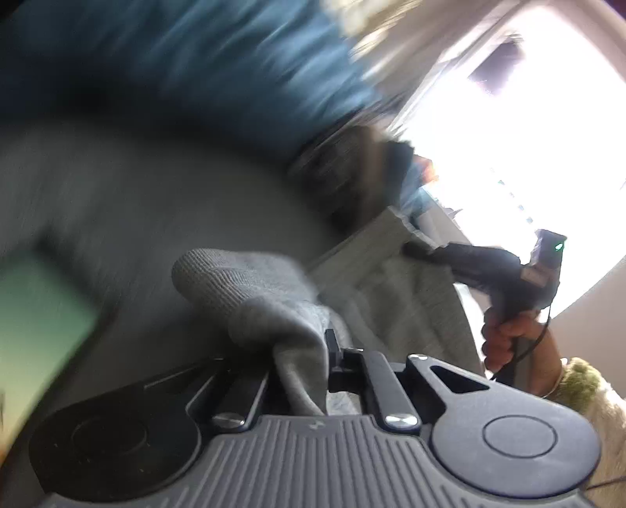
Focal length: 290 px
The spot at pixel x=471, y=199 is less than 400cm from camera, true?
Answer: yes
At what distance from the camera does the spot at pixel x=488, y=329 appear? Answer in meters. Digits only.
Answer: 0.26
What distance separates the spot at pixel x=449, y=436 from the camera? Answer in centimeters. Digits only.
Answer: 5
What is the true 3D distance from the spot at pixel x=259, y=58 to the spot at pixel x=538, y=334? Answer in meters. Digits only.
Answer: 0.41
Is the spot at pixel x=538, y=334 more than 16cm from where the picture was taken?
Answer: yes
